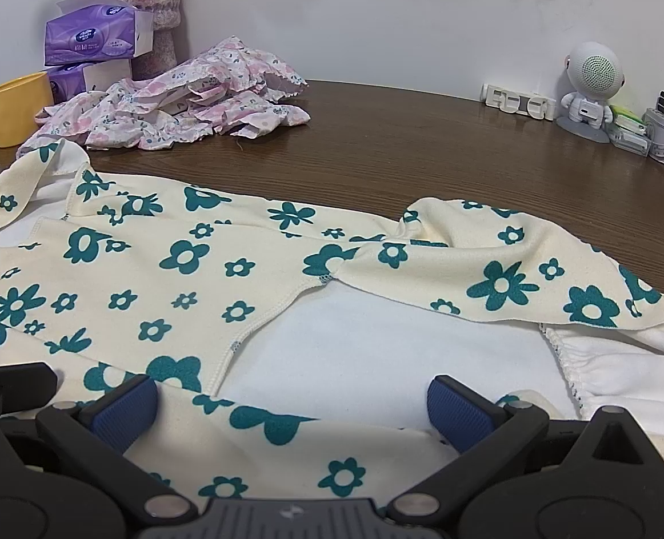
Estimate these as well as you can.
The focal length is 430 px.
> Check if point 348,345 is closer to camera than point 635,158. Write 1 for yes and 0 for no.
1
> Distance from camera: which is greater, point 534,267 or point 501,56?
point 501,56
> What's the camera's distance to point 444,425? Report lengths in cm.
roughly 12.7 cm
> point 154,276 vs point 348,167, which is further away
point 348,167
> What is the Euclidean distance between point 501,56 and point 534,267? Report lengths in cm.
roughly 47.2 cm
